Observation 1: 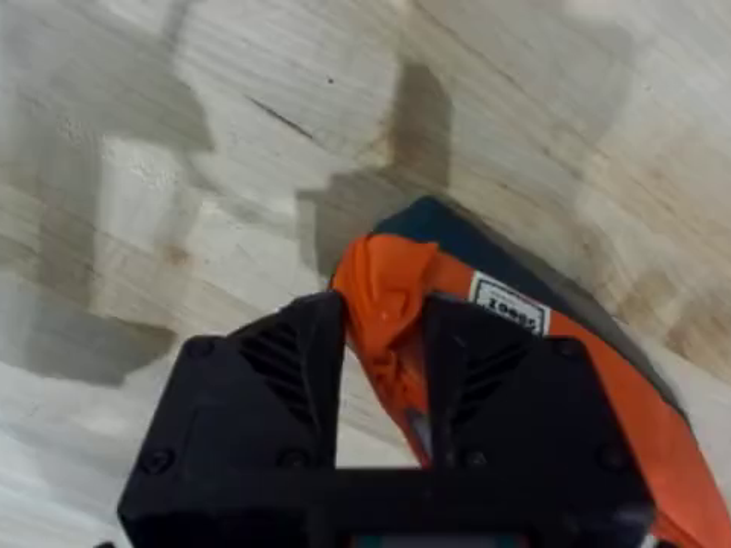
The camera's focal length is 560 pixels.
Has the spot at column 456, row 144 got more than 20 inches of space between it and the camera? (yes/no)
no

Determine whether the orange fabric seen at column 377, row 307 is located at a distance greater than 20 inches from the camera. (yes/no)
no

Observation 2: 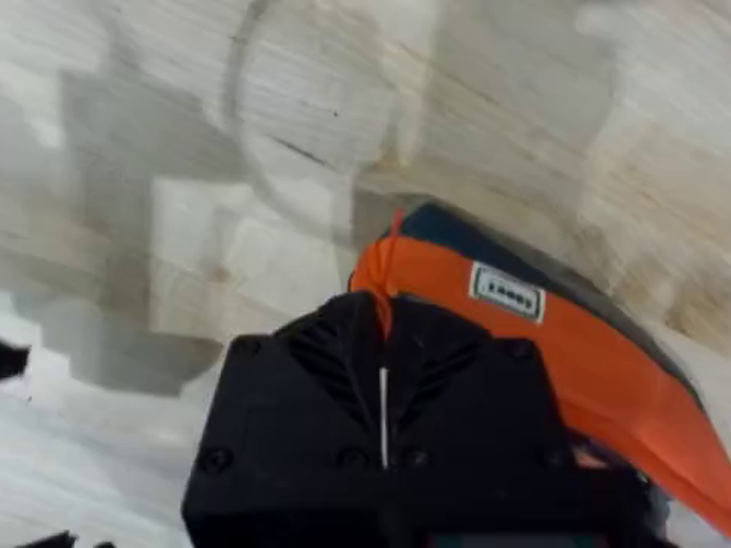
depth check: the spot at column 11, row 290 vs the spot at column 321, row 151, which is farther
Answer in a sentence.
Of the spot at column 11, row 290 and the spot at column 321, row 151, the camera is farther from the spot at column 11, row 290.

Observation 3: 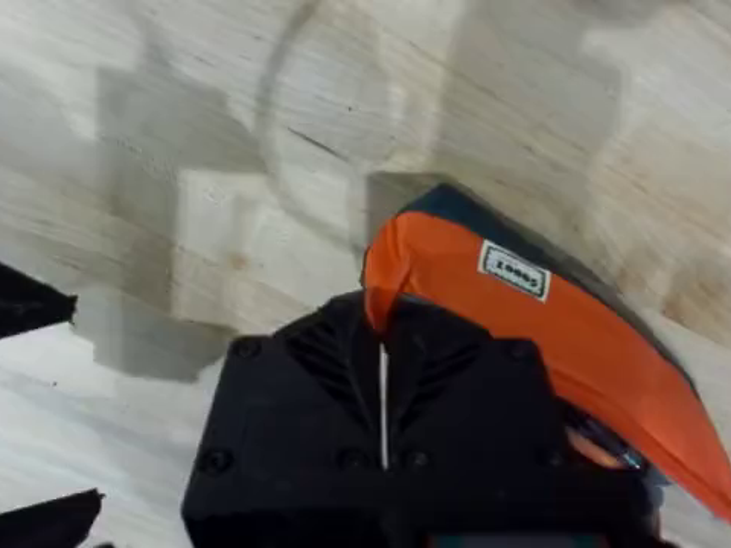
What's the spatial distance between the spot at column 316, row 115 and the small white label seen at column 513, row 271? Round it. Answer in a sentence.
The 3D distance between the spot at column 316, row 115 and the small white label seen at column 513, row 271 comes to 5 inches.

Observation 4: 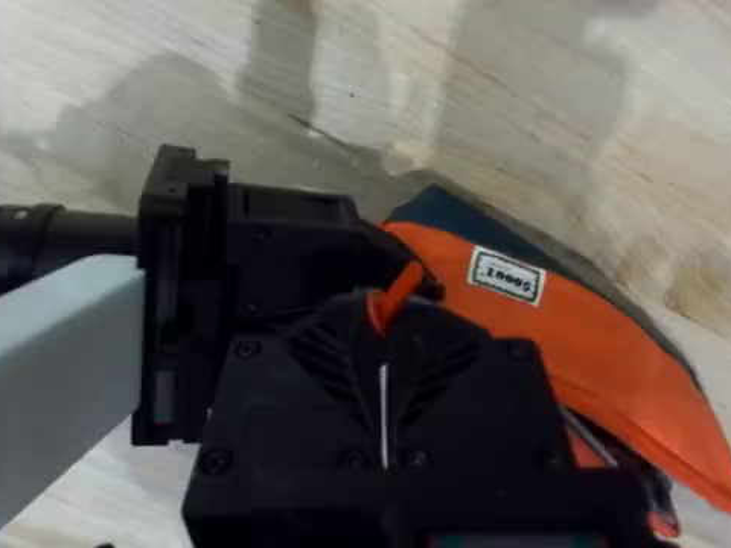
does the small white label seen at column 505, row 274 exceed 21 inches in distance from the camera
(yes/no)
no

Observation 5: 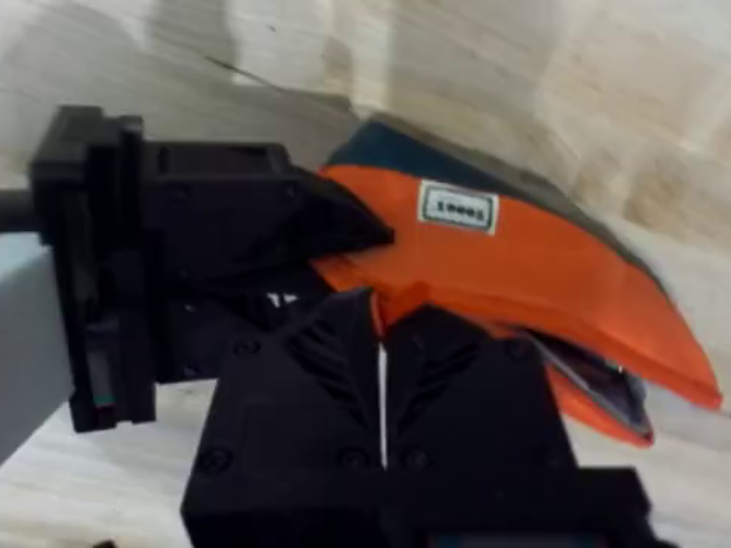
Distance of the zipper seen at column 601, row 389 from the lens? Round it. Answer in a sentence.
The zipper seen at column 601, row 389 appears at a camera distance of 10 inches.

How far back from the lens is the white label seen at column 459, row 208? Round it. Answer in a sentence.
The distance from the camera to the white label seen at column 459, row 208 is 10 inches.

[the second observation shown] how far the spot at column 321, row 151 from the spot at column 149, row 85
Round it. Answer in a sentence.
The distance of the spot at column 321, row 151 from the spot at column 149, row 85 is about 3 inches.

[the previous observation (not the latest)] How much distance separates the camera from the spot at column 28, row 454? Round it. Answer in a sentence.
The estimated depth of the spot at column 28, row 454 from the camera is 6 inches.

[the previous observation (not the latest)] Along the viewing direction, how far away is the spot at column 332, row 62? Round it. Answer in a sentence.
The distance between the camera and the spot at column 332, row 62 comes out to 11 inches.

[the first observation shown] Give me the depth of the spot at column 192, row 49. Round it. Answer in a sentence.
The z-distance from the camera to the spot at column 192, row 49 is 9 inches.

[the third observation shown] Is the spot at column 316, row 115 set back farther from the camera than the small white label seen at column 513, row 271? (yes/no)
yes

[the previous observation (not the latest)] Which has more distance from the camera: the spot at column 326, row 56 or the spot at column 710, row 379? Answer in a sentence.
As for the spot at column 710, row 379 and the spot at column 326, row 56, the farther away is the spot at column 710, row 379.

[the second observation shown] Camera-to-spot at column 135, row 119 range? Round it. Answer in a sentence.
The spot at column 135, row 119 appears at a camera distance of 11 inches.

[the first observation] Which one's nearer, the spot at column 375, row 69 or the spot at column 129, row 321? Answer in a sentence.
Checking the spot at column 375, row 69 against the spot at column 129, row 321, the one with less depth is the spot at column 375, row 69.

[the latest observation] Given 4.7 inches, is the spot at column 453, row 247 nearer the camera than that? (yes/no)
no

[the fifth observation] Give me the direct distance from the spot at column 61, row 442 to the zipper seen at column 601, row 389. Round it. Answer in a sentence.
A string stretched from the spot at column 61, row 442 to the zipper seen at column 601, row 389 would measure 14 inches.

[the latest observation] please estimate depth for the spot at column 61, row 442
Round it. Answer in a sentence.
The range from the camera to the spot at column 61, row 442 is 15 inches.

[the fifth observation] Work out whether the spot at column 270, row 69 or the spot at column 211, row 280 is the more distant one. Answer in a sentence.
Of the pair the spot at column 270, row 69 and the spot at column 211, row 280, the one farther out is the spot at column 270, row 69.

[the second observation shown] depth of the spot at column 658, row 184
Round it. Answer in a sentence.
The spot at column 658, row 184 sits 11 inches from the camera.

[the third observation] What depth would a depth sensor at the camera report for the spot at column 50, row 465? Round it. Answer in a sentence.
Measured from the camera, the spot at column 50, row 465 is 16 inches away.

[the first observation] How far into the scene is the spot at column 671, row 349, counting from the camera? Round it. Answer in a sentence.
The z-distance from the camera to the spot at column 671, row 349 is 11 inches.

